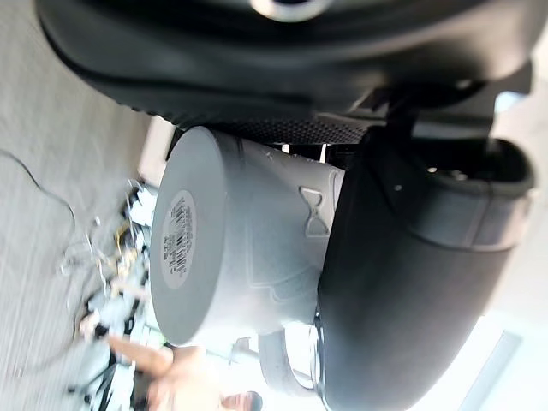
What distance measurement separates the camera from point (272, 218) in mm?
70

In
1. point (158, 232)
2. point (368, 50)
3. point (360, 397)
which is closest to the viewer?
point (368, 50)

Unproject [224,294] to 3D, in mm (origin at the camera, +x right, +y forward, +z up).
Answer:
(-16, 65, -20)

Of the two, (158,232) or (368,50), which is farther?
(158,232)

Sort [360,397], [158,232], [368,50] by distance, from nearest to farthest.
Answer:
[368,50] → [360,397] → [158,232]

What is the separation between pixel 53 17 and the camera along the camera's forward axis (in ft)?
0.140

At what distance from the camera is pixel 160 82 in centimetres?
5.1

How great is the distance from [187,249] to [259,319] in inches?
1.15

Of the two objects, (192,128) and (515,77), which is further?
(192,128)

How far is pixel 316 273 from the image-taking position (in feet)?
0.240

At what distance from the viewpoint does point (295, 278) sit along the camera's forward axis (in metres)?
0.071

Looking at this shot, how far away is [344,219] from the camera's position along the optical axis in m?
0.061

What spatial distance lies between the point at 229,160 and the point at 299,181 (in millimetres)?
21

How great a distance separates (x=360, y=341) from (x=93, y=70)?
8.2 centimetres

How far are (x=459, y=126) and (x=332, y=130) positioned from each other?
1.29 inches

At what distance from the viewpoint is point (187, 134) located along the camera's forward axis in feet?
0.278

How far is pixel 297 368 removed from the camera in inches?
3.13

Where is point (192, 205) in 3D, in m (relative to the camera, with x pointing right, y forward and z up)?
(-0.028, 0.077, 0.003)

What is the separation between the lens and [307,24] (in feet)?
0.130

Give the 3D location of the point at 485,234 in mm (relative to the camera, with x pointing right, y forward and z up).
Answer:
(36, 46, -3)

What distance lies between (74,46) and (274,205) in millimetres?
52

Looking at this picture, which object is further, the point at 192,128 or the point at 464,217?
the point at 192,128
